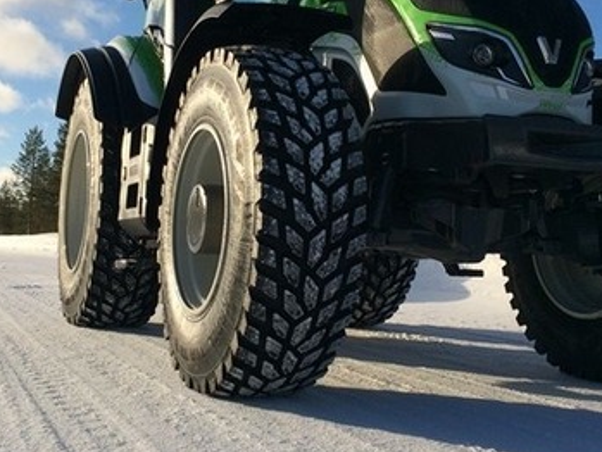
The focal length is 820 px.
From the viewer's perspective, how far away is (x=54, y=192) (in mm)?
63131

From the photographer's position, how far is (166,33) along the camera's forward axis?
4530 mm

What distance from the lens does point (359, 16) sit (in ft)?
11.2

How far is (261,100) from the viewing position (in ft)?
9.46

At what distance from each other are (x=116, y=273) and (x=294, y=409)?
263 centimetres

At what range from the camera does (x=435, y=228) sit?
3.43 metres

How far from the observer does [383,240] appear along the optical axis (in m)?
3.31

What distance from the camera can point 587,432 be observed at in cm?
273

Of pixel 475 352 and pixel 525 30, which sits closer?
pixel 525 30

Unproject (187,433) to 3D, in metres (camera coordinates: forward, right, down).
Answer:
(2.50, -0.34, 0.62)

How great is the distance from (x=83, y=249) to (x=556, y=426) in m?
3.71

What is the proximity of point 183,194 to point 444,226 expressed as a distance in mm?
1153

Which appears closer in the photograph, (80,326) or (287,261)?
(287,261)

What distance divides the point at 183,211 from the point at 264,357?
105 centimetres

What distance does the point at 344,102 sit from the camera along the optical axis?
2947 mm

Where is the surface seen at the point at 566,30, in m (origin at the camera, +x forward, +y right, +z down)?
(3.24, 1.07, -0.79)

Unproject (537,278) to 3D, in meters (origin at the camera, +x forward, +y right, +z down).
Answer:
(4.33, 1.24, 0.27)

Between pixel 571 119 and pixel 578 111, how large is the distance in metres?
0.07

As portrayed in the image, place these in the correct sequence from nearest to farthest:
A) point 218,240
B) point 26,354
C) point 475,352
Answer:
1. point 218,240
2. point 26,354
3. point 475,352

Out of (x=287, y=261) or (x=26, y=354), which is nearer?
(x=287, y=261)

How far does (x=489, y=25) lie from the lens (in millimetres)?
3105

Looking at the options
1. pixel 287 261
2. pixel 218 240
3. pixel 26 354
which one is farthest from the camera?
pixel 26 354

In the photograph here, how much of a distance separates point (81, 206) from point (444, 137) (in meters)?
4.06
